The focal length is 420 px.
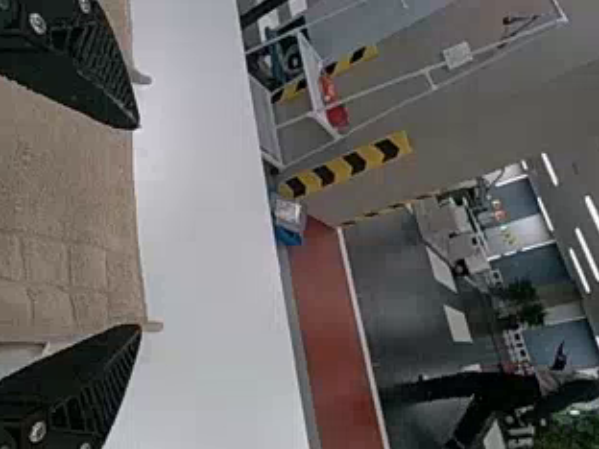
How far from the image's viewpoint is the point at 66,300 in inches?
10.07

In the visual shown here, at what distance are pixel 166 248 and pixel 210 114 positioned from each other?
0.668 feet

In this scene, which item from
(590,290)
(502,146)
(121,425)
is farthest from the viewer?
(590,290)

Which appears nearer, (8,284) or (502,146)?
(8,284)

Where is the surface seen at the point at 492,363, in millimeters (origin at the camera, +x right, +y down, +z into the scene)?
(4461, 3220, 9550)

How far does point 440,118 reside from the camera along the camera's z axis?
2083 millimetres

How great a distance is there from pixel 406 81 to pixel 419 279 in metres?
3.749

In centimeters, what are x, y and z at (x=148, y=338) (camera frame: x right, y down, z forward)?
(-11.3, 8.6, 31.4)

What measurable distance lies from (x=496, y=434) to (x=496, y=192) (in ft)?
25.625

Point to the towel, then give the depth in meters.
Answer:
(52, 189), 0.279 meters

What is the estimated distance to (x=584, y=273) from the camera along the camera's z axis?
10.268 m

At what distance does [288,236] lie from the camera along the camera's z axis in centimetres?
226.7

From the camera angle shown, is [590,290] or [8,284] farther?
[590,290]

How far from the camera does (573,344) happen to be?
1259.8 centimetres

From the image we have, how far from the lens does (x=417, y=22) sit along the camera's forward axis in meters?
2.298

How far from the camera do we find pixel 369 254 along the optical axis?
3819 mm

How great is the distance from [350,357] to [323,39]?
201.0 cm

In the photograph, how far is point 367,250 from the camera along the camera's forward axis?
3.808 m
